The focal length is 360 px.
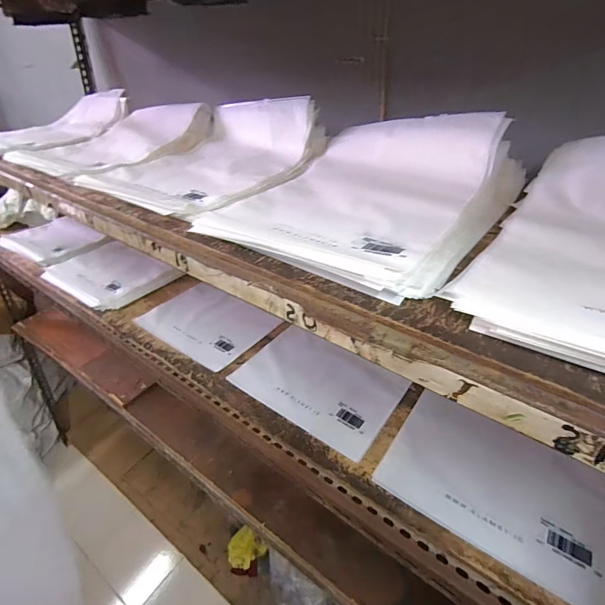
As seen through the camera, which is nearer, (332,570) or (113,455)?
(332,570)

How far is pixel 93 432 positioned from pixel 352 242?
1800 mm

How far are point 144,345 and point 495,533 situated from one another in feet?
2.346

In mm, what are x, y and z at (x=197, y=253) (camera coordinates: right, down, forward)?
(-137, -64, 475)

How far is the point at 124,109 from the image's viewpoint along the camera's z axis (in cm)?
102.4

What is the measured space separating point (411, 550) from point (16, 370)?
157.6 cm

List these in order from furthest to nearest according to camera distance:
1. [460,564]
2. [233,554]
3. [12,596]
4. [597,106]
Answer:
[233,554], [597,106], [460,564], [12,596]

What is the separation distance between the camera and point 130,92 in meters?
1.254

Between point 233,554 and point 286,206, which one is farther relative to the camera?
point 233,554

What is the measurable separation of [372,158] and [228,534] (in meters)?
1.386

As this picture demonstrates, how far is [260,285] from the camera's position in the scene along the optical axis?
413mm

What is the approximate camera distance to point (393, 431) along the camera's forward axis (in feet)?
2.003

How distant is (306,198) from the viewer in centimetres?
58.0

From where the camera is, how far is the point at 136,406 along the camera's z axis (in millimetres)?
1027

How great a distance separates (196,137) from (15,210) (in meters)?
1.370

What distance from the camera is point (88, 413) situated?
171.1 centimetres

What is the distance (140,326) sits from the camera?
85.8 centimetres

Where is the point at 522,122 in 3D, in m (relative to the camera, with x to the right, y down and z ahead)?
(0.420, -0.345, 0.696)

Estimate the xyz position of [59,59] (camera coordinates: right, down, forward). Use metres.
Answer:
(-1.154, -1.154, 1.731)

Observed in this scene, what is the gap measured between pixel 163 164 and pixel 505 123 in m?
0.617

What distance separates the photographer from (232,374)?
726 mm

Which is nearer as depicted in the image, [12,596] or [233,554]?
[12,596]

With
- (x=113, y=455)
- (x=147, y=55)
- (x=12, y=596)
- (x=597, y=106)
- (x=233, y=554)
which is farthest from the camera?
(x=113, y=455)
